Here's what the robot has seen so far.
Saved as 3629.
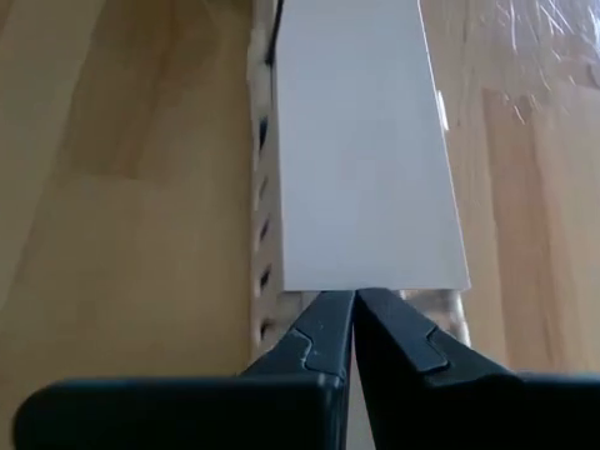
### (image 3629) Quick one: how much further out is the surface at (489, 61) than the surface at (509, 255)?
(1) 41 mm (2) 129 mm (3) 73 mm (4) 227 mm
1

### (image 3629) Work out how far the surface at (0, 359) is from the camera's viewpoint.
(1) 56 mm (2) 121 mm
2

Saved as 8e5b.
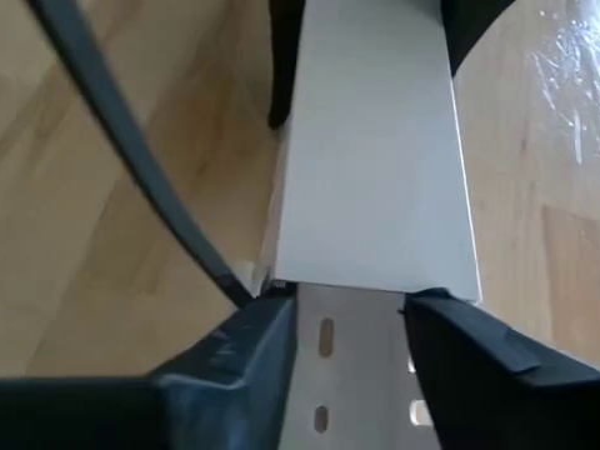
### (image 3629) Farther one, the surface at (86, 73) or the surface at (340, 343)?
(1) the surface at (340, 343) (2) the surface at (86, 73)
2

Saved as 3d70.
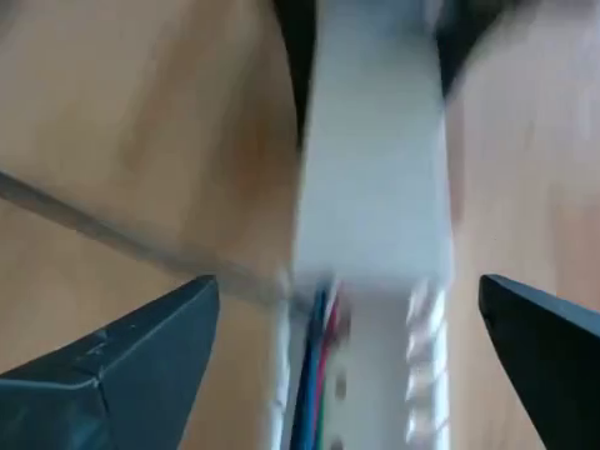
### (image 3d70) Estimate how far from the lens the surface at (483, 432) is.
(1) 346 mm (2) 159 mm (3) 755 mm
2

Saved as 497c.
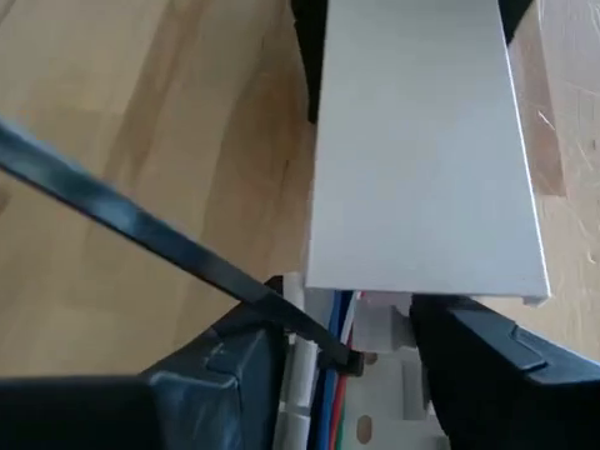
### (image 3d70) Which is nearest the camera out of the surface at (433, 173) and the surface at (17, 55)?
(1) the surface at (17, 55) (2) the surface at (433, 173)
2

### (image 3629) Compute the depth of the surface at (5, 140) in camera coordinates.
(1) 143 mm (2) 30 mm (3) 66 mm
1

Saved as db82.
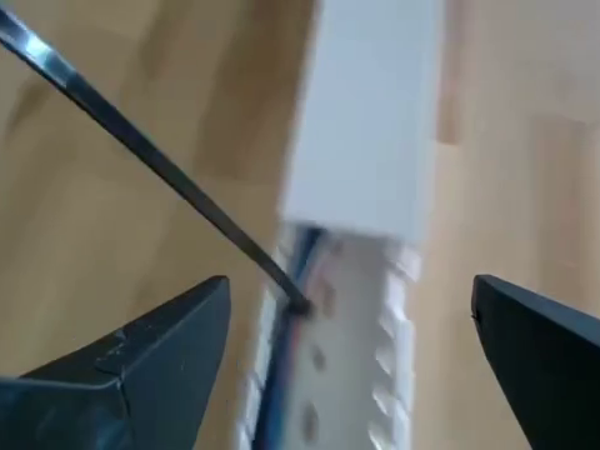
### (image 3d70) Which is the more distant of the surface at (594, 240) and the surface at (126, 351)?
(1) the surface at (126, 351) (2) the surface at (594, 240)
2

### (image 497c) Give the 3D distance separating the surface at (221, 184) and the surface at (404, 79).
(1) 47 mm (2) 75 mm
2

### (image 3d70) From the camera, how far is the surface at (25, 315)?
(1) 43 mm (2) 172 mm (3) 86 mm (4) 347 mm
2

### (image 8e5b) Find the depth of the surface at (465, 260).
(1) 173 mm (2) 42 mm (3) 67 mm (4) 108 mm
4

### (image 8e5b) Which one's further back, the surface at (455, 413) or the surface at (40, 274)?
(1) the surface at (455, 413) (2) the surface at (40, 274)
2

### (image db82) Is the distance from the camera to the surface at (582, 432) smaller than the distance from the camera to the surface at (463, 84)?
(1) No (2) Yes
2

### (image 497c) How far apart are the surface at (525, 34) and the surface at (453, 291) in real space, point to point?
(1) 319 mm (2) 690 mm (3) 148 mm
3

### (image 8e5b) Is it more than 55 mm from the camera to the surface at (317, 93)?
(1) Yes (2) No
1

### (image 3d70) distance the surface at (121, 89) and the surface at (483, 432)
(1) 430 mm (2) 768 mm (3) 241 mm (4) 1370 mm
3

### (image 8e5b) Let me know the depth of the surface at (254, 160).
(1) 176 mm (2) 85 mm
1

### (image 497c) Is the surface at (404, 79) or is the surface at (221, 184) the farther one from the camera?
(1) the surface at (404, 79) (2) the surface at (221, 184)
2

